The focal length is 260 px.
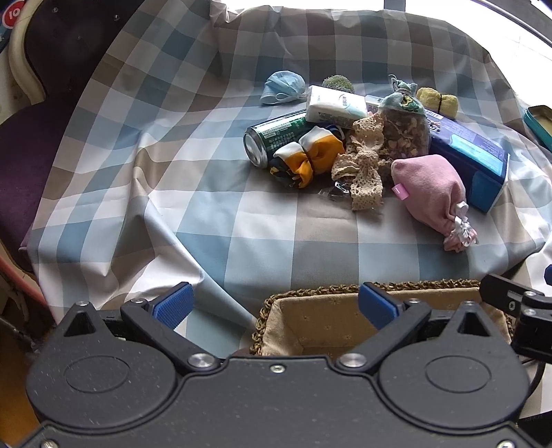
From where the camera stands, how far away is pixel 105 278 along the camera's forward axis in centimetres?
24.1

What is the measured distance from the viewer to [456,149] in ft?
0.778

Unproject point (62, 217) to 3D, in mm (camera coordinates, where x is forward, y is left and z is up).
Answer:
(292, 335, 11)

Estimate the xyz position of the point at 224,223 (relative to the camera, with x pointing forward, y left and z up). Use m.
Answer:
(0.265, 0.057, 0.002)

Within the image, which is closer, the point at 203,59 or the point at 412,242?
the point at 412,242

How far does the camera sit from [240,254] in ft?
0.807

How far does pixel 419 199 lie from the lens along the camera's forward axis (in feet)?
0.726

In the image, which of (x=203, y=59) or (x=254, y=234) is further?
(x=203, y=59)

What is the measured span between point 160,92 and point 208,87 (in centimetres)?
11.1

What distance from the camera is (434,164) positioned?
0.730 feet

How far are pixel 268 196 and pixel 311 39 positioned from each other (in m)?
0.443

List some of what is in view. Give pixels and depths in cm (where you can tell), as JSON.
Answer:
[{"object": "lace bow", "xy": [362, 162]}, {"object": "basket", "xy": [311, 321], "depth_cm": 21.8}, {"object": "blue face mask", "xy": [283, 86], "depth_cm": 43.4}, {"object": "green can", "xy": [273, 138], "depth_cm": 28.5}, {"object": "big checked cloth", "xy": [214, 214], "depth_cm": 27.5}, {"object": "white tissue packet", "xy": [336, 109], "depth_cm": 27.4}]

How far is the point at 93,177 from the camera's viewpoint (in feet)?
1.148

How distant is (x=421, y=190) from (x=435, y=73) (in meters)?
0.483

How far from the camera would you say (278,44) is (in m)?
0.481

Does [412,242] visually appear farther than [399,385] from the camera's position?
Yes

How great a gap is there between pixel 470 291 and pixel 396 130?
0.186 metres

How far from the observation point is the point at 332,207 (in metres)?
0.267
